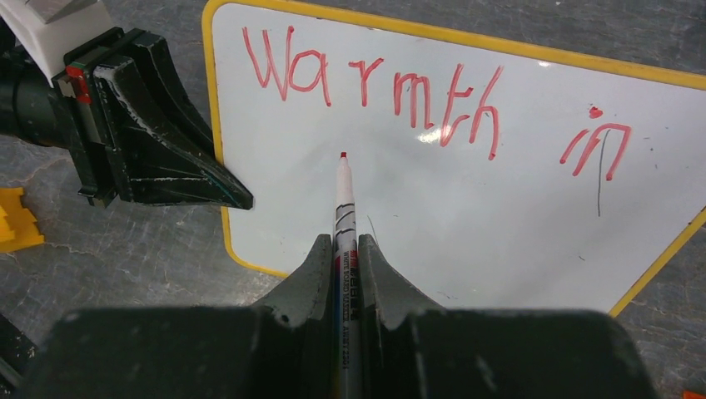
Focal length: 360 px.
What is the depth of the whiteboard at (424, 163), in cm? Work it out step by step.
Physical size ≈ 29.2 cm
Edge pixels: (213, 125), (697, 213)
Apparent size = √((697 − 213)² + (213 − 125)²) = 492 px
Distance = focal length × physical size ÷ apparent size = 360 × 29.2 ÷ 492 = 21.4 cm
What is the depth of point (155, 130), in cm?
21.4
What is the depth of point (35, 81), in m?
0.206
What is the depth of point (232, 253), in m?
0.306
